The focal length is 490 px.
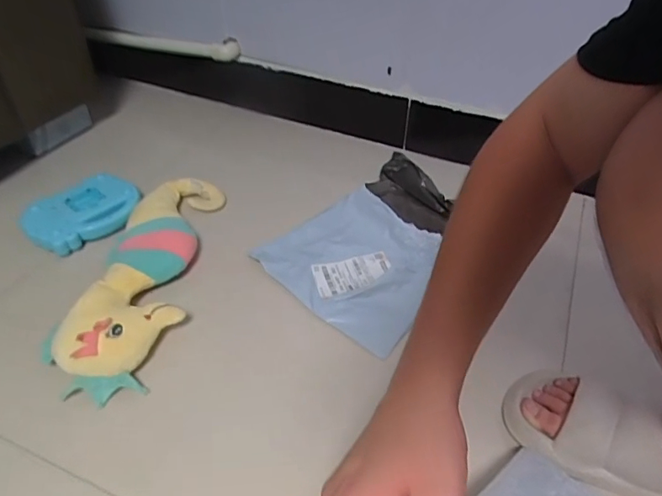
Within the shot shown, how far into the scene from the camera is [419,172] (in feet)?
3.097

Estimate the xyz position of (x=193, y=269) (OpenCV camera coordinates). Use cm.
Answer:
(-21.2, 3.3, 77.2)

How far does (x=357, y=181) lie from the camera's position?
135.9cm

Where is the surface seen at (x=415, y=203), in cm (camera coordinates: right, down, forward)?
(16.1, -8.4, 91.4)

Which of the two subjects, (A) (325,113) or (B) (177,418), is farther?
(A) (325,113)

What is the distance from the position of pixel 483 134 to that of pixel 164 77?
0.821 meters

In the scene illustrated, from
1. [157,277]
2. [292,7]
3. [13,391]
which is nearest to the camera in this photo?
[13,391]

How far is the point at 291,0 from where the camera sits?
0.800 meters

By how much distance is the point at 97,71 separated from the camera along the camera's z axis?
48.97 inches

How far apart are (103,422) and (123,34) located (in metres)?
0.972

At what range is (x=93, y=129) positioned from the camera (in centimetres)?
114.6

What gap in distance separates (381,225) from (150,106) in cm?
84.0

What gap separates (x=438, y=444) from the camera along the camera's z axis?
10.93 inches

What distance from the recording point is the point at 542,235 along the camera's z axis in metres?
0.378

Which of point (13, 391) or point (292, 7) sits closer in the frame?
point (13, 391)

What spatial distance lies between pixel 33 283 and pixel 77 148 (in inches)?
16.37

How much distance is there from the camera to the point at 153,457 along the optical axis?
0.573 m

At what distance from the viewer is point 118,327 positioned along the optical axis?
65.9cm

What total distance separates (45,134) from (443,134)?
0.819 metres

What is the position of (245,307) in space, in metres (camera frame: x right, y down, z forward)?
(-0.129, 0.090, 0.747)

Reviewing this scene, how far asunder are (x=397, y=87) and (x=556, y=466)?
74.4 centimetres

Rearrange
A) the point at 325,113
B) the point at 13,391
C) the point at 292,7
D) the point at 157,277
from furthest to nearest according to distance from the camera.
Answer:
the point at 325,113, the point at 292,7, the point at 157,277, the point at 13,391

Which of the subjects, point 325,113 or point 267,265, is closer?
point 267,265
